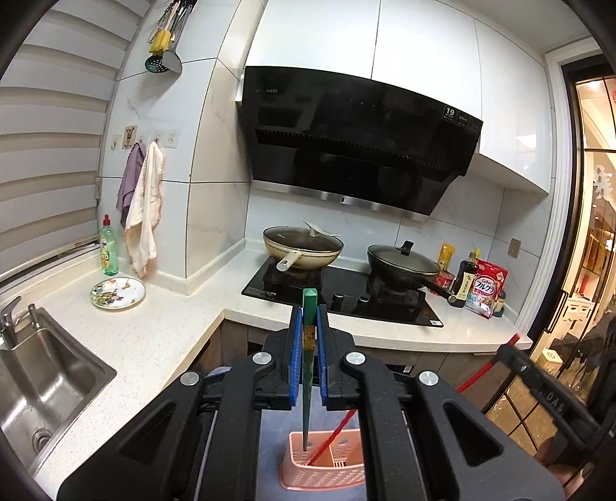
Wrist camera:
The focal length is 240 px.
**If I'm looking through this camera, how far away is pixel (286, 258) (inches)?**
It's about 31.0 in away.

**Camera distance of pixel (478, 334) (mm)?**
Somewhere near 733 mm.

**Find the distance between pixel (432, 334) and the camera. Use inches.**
The camera is 28.3 in from pixel (432, 334).

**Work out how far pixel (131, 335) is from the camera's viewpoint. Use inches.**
Estimated at 17.6 in.

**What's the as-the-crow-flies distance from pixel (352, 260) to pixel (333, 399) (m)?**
About 1.181 m.

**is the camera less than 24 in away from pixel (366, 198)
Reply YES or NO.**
NO

